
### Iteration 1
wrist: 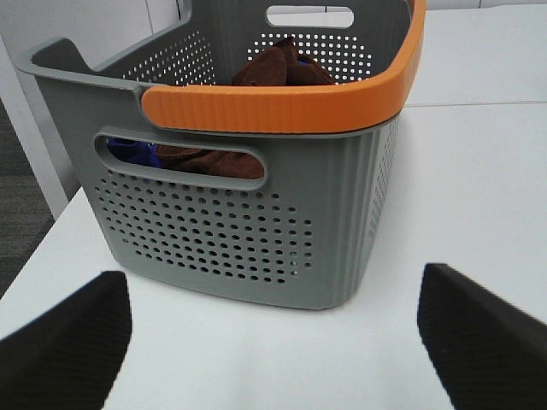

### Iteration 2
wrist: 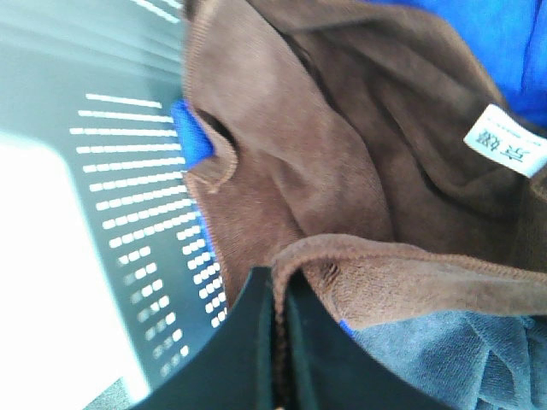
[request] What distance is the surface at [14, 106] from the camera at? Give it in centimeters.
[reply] Approx. 19.5 cm
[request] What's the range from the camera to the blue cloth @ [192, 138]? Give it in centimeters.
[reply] Approx. 30.7 cm
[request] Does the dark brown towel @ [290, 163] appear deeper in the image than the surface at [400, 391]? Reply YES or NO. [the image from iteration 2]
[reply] YES
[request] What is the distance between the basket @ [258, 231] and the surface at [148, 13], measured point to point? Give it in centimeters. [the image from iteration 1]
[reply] Approx. 64.0 cm
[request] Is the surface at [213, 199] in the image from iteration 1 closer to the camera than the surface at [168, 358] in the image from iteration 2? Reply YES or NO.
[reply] NO
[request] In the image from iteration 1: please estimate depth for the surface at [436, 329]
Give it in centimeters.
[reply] Approx. 11.0 cm
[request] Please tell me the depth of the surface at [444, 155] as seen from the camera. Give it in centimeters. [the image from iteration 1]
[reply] Approx. 51.9 cm
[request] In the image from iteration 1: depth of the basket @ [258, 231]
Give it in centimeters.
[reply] Approx. 29.1 cm
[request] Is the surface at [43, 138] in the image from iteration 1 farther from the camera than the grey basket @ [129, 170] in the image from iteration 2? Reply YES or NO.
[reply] YES
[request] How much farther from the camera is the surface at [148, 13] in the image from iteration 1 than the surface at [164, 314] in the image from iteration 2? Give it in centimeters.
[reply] 54.2 cm
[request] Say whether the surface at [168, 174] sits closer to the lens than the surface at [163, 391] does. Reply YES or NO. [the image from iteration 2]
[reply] NO
